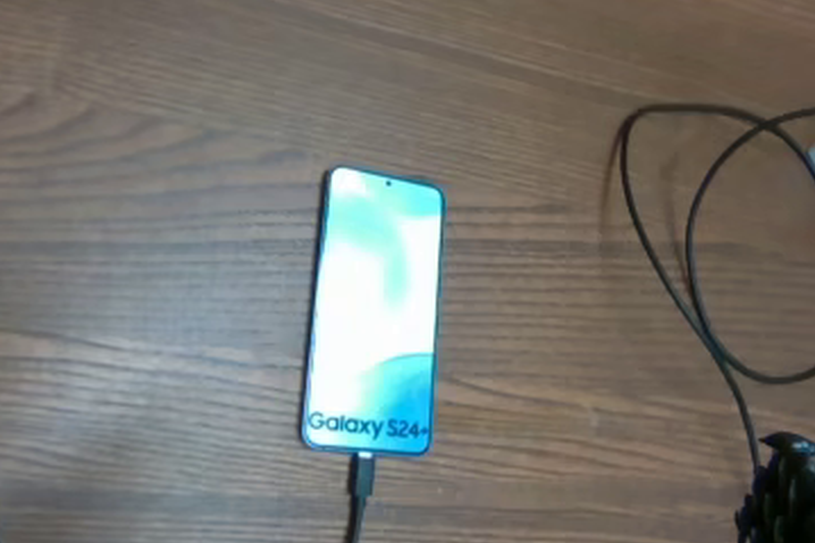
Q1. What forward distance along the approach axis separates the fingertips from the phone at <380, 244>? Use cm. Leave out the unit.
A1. 31.1

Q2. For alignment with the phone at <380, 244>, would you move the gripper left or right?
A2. right

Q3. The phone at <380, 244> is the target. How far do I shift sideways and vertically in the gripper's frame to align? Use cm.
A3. 1.8 to the right, then 12.1 down

